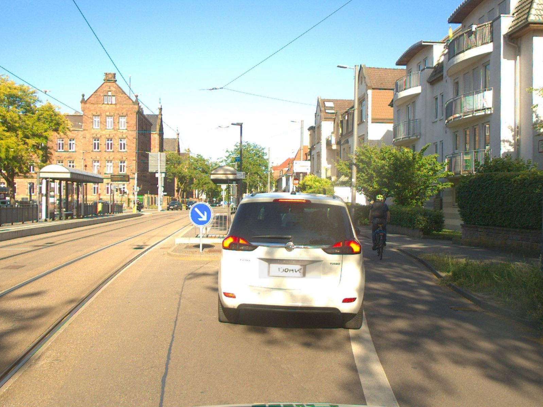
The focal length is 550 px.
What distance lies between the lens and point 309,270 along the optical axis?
21.2ft

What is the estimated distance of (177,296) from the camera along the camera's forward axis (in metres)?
8.84

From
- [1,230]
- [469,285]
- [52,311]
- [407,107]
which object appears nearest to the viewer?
[52,311]

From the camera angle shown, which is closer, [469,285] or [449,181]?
[469,285]

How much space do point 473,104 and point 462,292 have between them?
18832 millimetres

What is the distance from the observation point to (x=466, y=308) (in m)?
8.62

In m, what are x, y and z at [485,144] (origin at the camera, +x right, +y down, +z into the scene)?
(10.46, -2.75, 26.90)

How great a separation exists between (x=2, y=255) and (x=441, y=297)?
1203 cm

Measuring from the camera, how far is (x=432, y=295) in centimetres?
968

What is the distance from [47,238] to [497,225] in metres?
17.1

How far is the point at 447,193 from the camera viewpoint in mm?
31233

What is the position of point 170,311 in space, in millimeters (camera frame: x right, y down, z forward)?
(-1390, 1419, 7524)

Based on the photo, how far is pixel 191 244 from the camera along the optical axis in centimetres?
1737

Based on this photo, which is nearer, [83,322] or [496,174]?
[83,322]

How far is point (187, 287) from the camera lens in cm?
976

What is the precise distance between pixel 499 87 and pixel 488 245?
10.6 metres

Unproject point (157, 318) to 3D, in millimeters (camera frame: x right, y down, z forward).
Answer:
(-1494, 1439, 7182)

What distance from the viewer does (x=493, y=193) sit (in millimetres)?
16893

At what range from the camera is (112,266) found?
12836 mm

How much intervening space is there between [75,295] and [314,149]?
6479 cm

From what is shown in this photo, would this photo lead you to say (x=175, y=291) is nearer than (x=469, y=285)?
Yes

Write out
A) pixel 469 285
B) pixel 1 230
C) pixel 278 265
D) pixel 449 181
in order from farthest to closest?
pixel 449 181, pixel 1 230, pixel 469 285, pixel 278 265

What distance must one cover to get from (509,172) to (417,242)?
16.9ft
